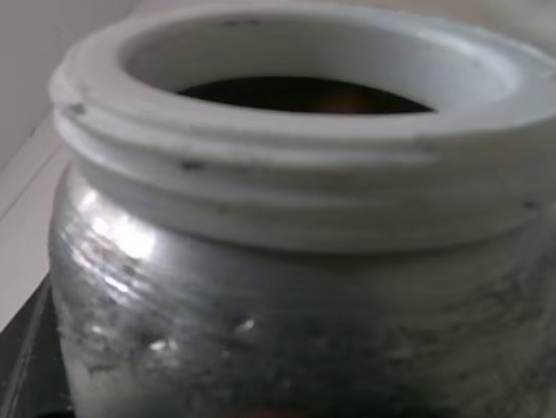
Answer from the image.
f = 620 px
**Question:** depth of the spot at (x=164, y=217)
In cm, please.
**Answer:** 5.4 cm.

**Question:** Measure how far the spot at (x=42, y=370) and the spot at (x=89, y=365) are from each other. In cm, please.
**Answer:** 0.9 cm.

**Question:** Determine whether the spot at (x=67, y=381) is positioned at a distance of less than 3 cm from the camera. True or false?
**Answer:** False.

